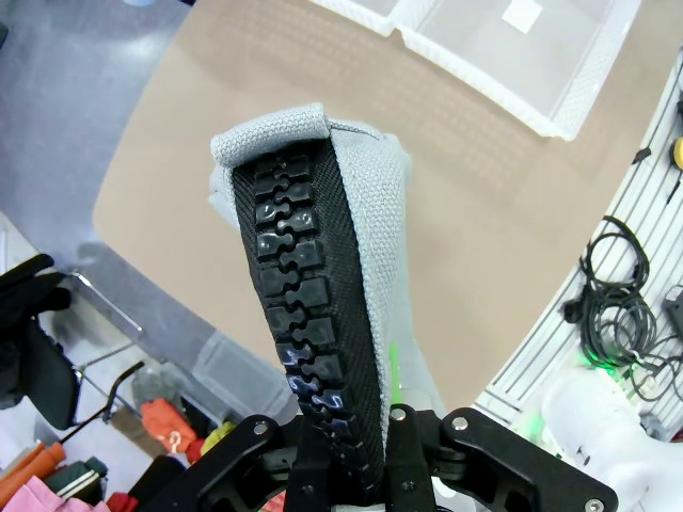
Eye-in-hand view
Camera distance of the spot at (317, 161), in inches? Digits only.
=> 3.1
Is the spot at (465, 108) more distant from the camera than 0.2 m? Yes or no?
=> yes
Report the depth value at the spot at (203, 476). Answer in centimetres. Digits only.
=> 8.4
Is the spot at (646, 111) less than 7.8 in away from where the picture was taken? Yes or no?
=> no
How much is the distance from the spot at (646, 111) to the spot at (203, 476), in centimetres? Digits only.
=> 57.1
